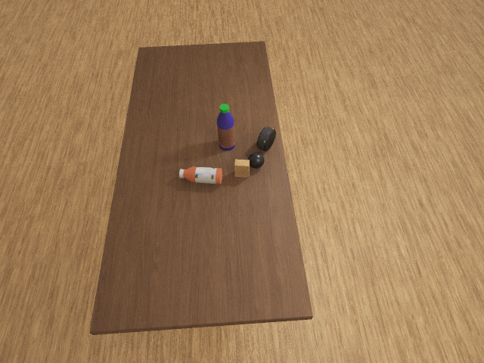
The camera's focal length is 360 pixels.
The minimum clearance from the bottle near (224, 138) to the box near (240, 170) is 9.3 cm.
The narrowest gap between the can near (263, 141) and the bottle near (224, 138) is 8.3 cm.
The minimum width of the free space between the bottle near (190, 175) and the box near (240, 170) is 4.3 cm.
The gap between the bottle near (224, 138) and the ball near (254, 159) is 8.4 cm.
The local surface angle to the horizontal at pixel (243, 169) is 89 deg.
